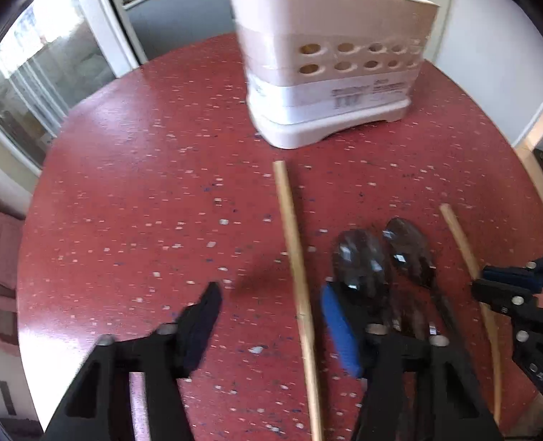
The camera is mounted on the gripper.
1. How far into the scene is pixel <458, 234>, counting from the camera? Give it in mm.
It's 126 mm away.
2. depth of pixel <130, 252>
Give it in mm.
About 146 mm.
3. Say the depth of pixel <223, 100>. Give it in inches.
Estimated at 8.3 in.
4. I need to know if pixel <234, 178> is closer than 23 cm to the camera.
Yes
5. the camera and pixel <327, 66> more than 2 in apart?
Yes
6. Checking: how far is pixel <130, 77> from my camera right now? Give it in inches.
About 12.1 in.
